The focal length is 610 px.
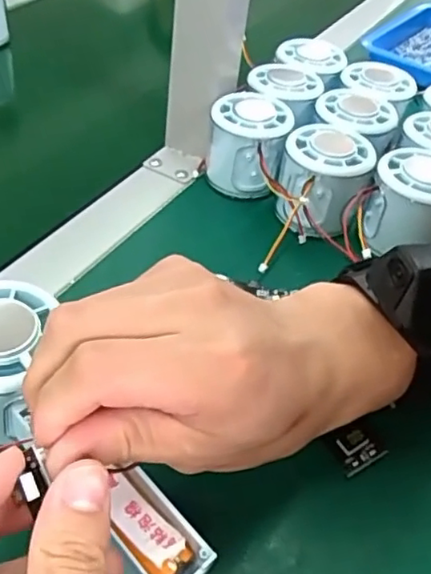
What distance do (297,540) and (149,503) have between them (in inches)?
2.84

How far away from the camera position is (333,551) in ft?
0.893

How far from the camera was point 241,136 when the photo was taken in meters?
0.400

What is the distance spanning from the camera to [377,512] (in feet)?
0.939

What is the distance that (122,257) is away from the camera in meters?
0.383

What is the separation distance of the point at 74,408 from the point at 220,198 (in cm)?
27.3

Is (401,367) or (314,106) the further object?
(314,106)

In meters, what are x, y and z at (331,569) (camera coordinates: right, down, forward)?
(0.048, 0.118, 0.267)

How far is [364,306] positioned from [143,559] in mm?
139

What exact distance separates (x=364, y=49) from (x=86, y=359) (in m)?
0.533

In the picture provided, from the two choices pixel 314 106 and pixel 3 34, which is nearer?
pixel 314 106

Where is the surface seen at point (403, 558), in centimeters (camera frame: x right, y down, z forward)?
(8.0, 11.6, 27.5)

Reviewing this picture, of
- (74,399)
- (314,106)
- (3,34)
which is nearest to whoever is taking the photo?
(74,399)

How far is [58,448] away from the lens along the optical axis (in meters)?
0.199

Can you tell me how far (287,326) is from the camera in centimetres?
24.5

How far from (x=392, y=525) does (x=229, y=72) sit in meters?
0.325

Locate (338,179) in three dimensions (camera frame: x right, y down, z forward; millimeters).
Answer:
(76, -68, 383)

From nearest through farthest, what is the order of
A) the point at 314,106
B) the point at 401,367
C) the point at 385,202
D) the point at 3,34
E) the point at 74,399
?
the point at 74,399 → the point at 401,367 → the point at 385,202 → the point at 314,106 → the point at 3,34

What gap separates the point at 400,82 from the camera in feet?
1.561

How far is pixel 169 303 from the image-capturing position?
0.211m

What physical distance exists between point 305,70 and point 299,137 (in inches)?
4.10

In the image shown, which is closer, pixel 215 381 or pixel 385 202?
pixel 215 381

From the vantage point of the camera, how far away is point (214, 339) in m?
0.202
